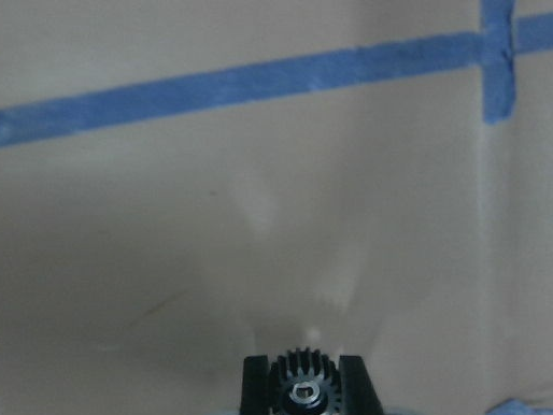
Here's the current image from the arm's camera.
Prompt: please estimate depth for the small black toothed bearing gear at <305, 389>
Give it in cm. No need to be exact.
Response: 15cm

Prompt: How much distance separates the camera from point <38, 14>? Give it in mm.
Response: 129mm

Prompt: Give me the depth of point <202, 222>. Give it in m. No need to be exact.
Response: 0.15m

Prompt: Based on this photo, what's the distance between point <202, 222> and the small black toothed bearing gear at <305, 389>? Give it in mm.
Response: 60mm

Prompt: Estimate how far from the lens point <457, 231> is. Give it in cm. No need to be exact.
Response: 16cm

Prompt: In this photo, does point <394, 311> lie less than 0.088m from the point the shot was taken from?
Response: no

